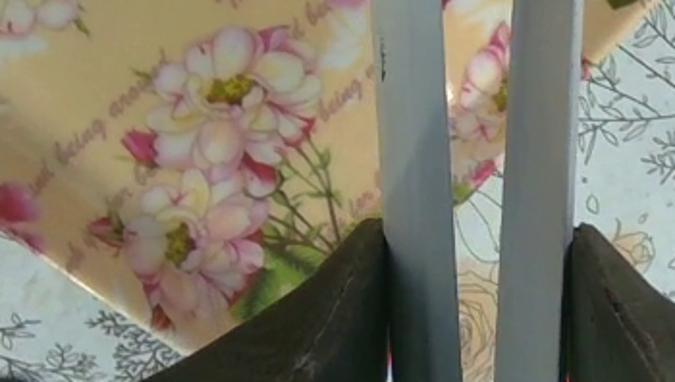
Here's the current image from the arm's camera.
**How big is the depth gap between the spot at (118, 56) and the spot at (375, 238)? Answer in a sentence.**
It's 5.4cm deeper.

**Is the spot at (207, 265) less than 10cm from the camera?**
No

**Say the depth of the spot at (415, 294). Tell me briefly.**
12.9cm from the camera.

**From the camera, how far is the spot at (475, 199)? Tell me briefly.**
Roughly 22.1cm from the viewpoint.

**Along the viewing direction, how far away is the spot at (485, 114)? Tell me briefly.**
Around 20.6cm.

**What distance is there between the spot at (207, 265) and the spot at (118, 56)? Tell me briefly.**
Just about 5.3cm.

**What's the depth of the spot at (151, 170) in this frame? Tell me briefly.**
Close to 19.6cm.

**Judging from the image, how far is the spot at (151, 170) from the spot at (485, 114)? Answer in a sentence.**
That's roughly 7.9cm.

